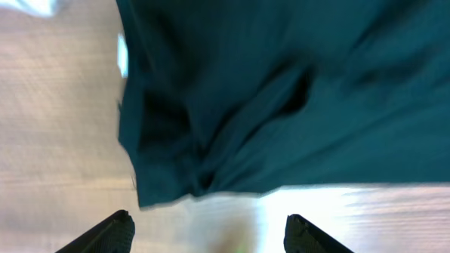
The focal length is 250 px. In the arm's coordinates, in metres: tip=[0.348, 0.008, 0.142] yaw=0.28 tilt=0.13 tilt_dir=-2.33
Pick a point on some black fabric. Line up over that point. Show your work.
Black fabric: at (286, 91)
Spot straight below the gripper: (227, 93)
Gap right in the image ≈ 0.051 m
Gap up in the image ≈ 0.005 m
Image right, in the arm's axes = (cos(yaw), sin(yaw)) = (cos(0.28), sin(0.28)) = (0.961, 0.276)
Image up, in the arm's axes = (-sin(yaw), cos(yaw)) = (-0.276, 0.961)
Move = gap right × image right + gap up × image up = 0.051 × (0.961, 0.276) + 0.005 × (-0.276, 0.961) = (0.048, 0.019) m
New position = tip + move = (0.348, 0.008) + (0.048, 0.019) = (0.396, 0.027) m
Distance to move = √(0.048² + 0.019²) = 0.052 m
Lined up already (within 0.02 m)? 0.052 ≥ 0.02, so no
